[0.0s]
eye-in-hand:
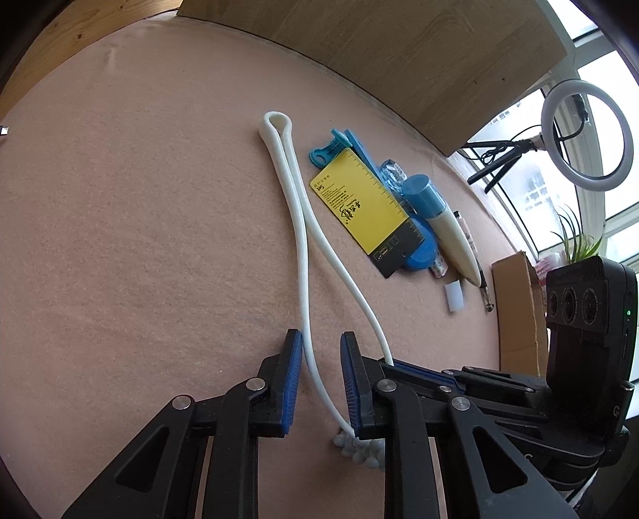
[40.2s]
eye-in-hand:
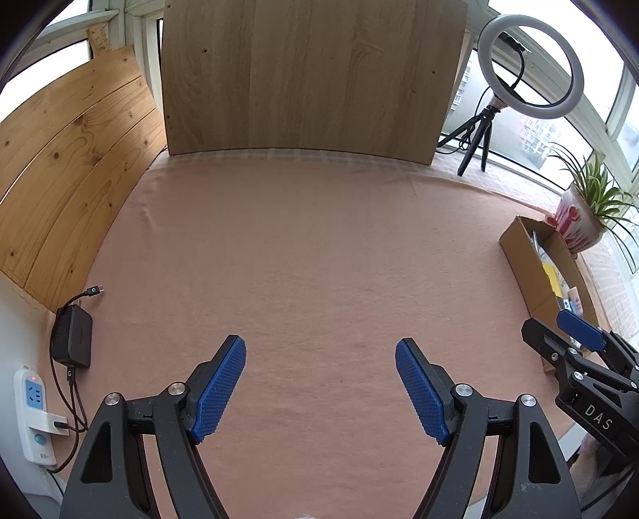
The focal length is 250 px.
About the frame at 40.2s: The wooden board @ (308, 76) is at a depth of thirteen inches.
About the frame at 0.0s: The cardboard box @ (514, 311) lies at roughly eleven inches from the camera.
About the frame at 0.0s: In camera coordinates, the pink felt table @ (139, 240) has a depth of four inches.
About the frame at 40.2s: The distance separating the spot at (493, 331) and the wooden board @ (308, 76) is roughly nineteen inches.
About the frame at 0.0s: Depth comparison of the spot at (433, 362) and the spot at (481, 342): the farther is the spot at (481, 342).
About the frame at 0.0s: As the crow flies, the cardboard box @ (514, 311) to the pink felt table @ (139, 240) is seventeen inches.
